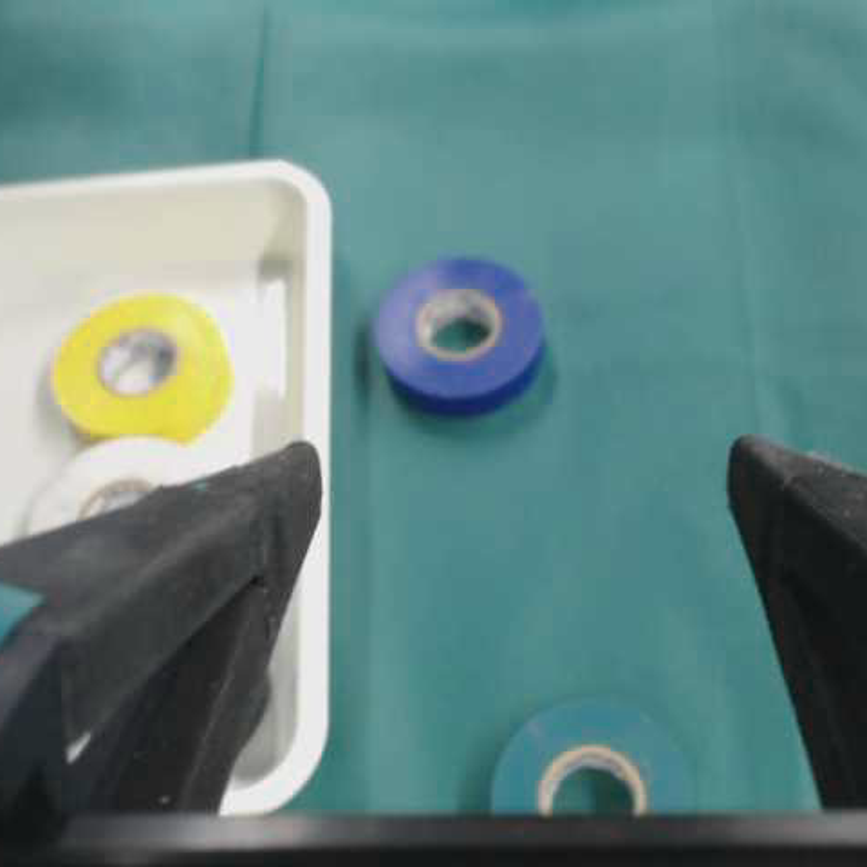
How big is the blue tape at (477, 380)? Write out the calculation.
True span ≈ 7.3 cm
Edge pixels: (387, 368), (537, 304)
Span in the image = √((537 − 387)² + (368 − 304)²) = 163 px
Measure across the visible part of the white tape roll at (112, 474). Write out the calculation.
True span ≈ 6.7 cm
Edge pixels: (36, 499), (194, 449)
Span in the image = √((194 − 36)² + (499 − 449)²) = 166 px
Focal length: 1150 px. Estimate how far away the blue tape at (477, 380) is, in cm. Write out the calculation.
Depth = focal length × true span / span in the image = 1150 × 7.3 / 163 = 51.5 cm
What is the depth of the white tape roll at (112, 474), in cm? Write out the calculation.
Depth = focal length × true span / span in the image = 1150 × 6.7 / 166 = 46.4 cm
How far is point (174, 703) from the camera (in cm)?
13.2
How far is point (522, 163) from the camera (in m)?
0.579
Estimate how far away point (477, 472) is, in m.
0.495
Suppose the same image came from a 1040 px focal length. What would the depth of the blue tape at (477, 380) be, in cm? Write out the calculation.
Depth = focal length × true span / span in the image = 1040 × 7.3 / 163 = 46.6 cm
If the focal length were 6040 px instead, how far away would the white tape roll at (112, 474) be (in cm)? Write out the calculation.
Depth = focal length × true span / span in the image = 6040 × 6.7 / 166 = 243.8 cm
